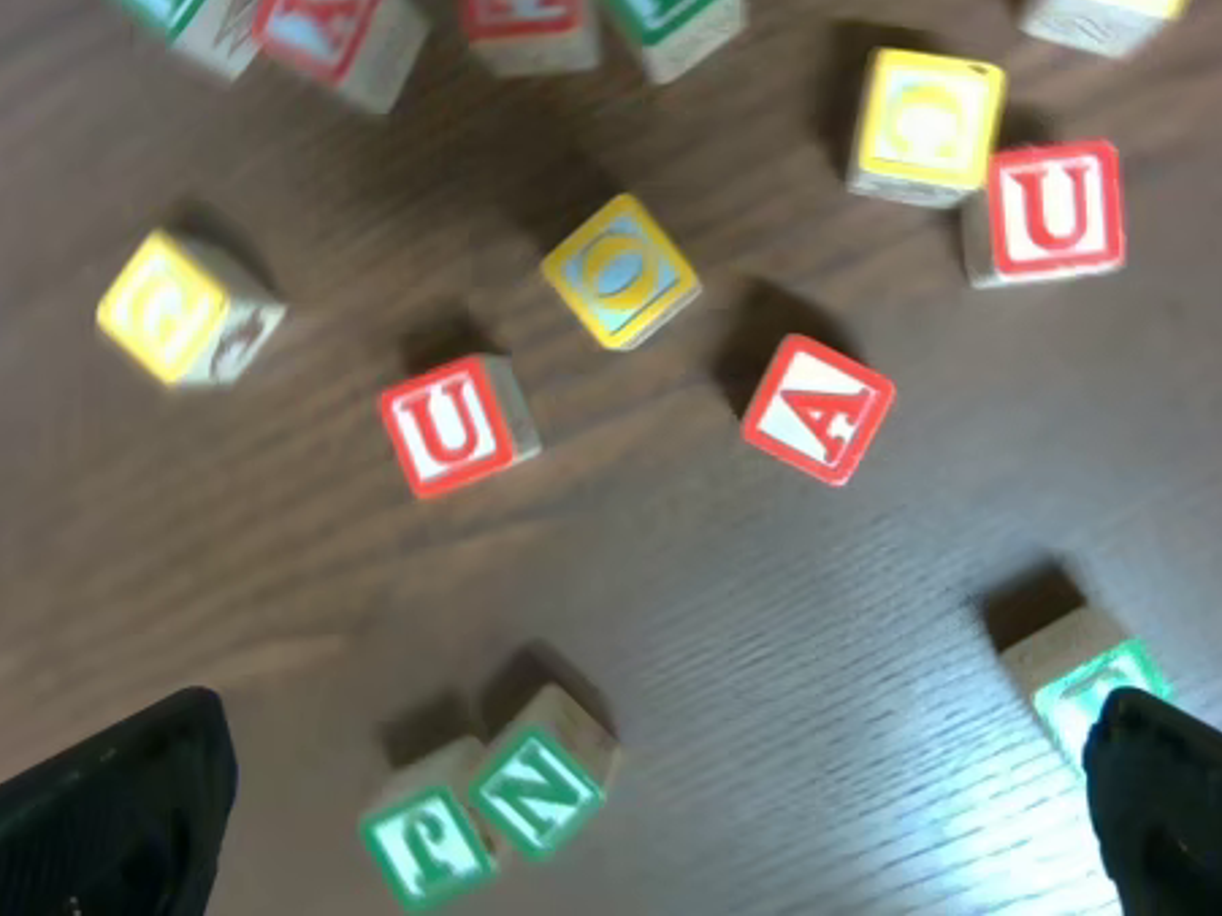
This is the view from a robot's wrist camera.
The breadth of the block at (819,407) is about 3.1 cm.
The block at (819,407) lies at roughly 22.0 cm from the camera.
